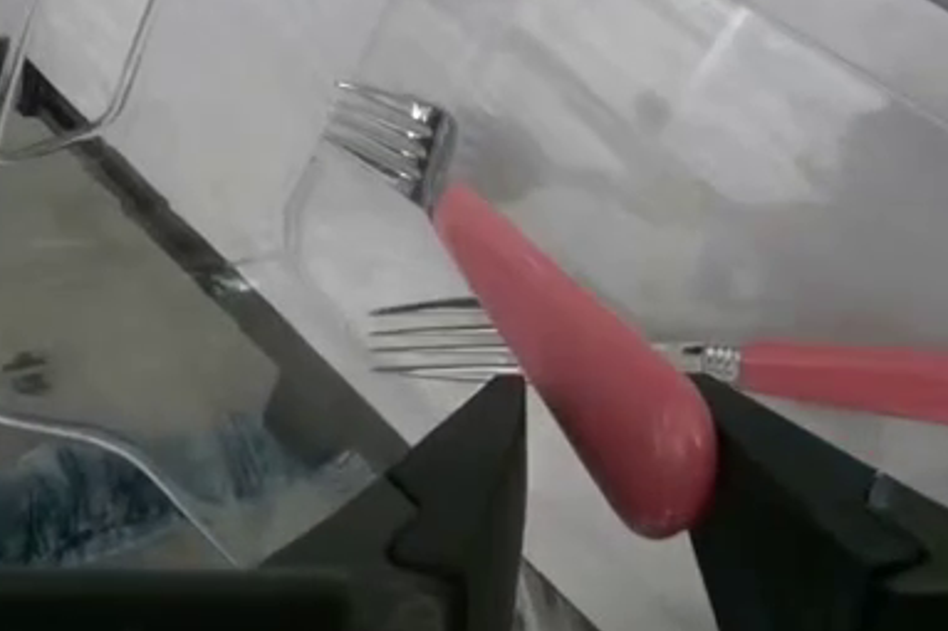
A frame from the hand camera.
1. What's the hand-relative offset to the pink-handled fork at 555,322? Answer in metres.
0.006 m to the left, 0.008 m up, 0.008 m forward
